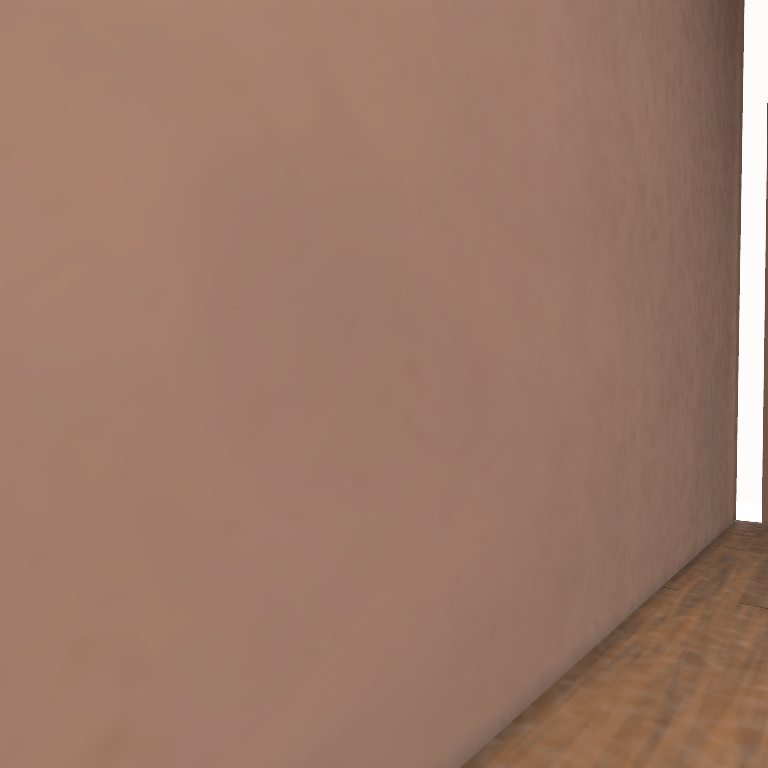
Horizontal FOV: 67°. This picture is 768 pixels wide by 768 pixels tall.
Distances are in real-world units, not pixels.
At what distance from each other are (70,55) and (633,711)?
107.1cm

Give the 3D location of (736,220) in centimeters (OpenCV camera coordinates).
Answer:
(168.3, -78.0, 276.0)

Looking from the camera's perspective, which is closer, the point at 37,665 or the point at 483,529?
the point at 37,665

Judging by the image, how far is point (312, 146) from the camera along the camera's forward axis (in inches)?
20.59

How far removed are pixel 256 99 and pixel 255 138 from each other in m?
0.032

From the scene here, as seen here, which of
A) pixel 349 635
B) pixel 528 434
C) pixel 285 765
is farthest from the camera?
pixel 528 434

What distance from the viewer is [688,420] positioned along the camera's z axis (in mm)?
1883

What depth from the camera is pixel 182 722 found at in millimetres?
422

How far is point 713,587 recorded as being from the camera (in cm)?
161.6

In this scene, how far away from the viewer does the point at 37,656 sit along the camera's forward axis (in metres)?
0.345

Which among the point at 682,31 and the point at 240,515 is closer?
the point at 240,515

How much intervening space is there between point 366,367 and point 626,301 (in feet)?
3.083

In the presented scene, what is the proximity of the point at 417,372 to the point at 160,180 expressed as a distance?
1.127 feet

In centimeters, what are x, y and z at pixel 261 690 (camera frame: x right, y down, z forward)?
(-10.2, 25.5, 48.1)

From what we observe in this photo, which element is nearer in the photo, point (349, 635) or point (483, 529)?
point (349, 635)

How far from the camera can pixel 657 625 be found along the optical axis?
1.292 metres

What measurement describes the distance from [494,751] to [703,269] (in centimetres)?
187.4

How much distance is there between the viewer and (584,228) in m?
1.091

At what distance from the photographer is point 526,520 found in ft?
2.931

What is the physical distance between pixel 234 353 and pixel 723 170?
2655mm

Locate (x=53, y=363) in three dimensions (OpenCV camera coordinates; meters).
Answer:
(-0.201, -0.012, 0.351)

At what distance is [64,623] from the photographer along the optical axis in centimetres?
35.7

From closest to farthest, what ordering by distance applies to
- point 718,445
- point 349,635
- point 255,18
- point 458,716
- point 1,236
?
point 1,236, point 255,18, point 349,635, point 458,716, point 718,445
